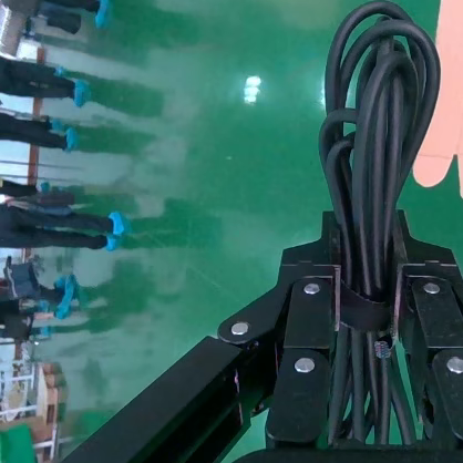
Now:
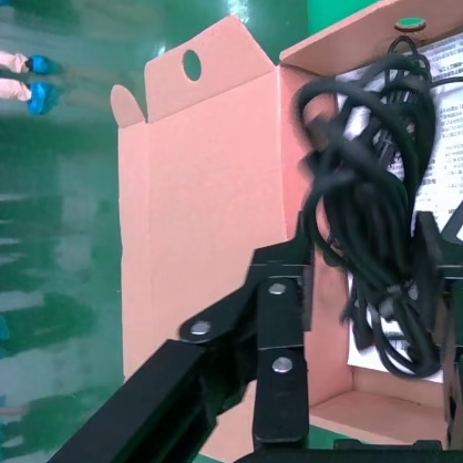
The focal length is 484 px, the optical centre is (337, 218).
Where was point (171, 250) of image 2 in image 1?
out of view
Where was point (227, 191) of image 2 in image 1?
out of view
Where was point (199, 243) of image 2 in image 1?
out of view
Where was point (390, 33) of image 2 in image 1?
out of view
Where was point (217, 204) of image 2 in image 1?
out of view
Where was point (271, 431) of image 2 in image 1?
on the gripper
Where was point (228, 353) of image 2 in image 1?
on the gripper
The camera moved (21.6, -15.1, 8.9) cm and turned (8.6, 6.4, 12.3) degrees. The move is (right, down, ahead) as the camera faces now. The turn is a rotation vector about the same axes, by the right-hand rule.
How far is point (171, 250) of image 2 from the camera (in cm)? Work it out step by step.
Match in image 1: out of view, so can't triangulate
Depth: about 45.7 cm
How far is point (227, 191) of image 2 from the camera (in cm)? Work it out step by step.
Match in image 1: out of view, so can't triangulate
Depth: about 39.7 cm
